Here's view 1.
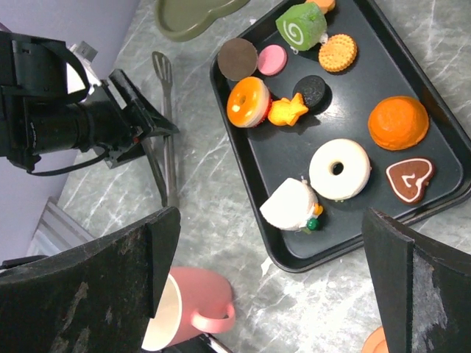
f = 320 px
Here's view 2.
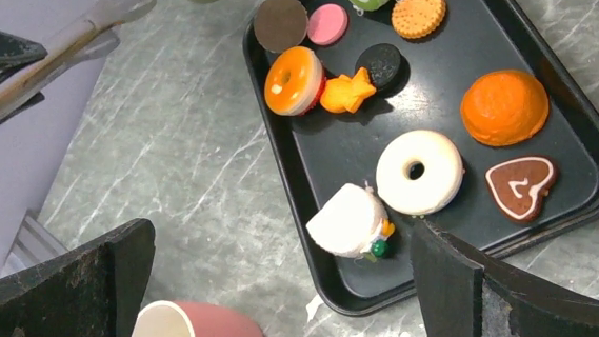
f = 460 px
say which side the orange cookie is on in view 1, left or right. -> Right
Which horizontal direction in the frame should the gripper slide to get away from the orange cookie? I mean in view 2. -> Left
